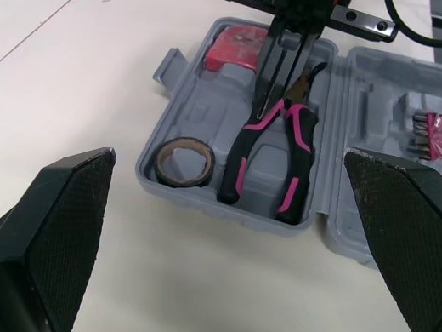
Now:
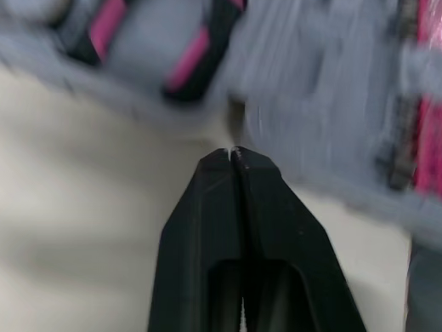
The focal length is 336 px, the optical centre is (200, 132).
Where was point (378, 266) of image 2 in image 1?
[330, 272]
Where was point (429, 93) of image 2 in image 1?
hidden
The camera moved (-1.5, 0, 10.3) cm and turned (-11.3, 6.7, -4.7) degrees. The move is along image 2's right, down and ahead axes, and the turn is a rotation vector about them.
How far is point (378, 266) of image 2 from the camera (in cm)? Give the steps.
Same point in image 1: (330, 272)
Lens distortion: small
Corrected for the turn = (330, 272) rotated by (11.3, -6.7, 4.7) degrees = (272, 203)
Disparity in x = 272 − 378 = -106 px
Pixels from centre = 272 − 200 = 72 px
Depth = (focal length × move right − pixels from centre × move ahead) / disparity = (336 × (-1.5) − 72 × 10.3) / (-106) = (-504 − 741.6) / (-106) = -1245.6 / (-106) = 11.8 cm
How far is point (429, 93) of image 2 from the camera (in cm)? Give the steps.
Same point in image 1: hidden, so can't triangulate
Depth by eye ≈ 14.9 cm
